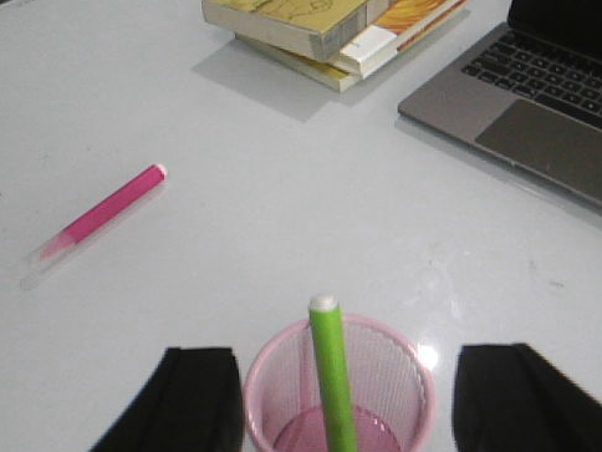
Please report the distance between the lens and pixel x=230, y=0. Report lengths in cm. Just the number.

61.0

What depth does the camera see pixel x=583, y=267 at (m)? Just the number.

0.453

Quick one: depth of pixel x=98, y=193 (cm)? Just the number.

52.0

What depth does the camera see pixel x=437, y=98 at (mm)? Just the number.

582

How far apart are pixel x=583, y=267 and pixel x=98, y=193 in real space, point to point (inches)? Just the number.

15.4

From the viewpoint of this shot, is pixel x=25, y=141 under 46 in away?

yes

